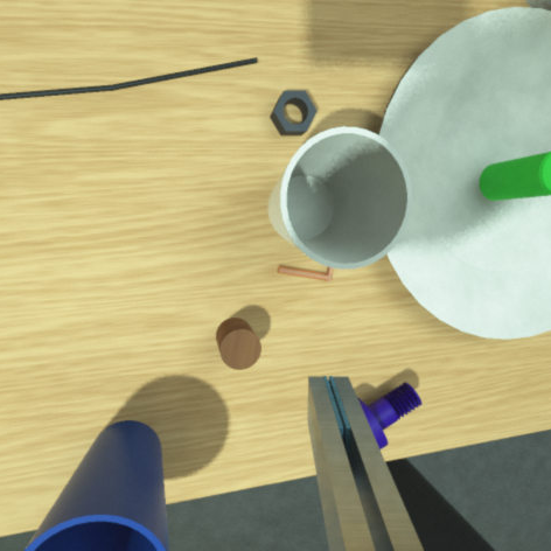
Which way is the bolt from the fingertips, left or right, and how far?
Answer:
Roughly 6.8 cm right for the bolt.
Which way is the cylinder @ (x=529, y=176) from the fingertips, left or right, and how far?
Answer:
Roughly 15.0 cm right for the cylinder @ (x=529, y=176).
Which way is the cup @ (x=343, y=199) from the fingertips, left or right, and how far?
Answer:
Roughly 3.1 cm right for the cup @ (x=343, y=199).
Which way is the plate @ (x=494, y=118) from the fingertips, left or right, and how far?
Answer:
Roughly 15.1 cm right for the plate.
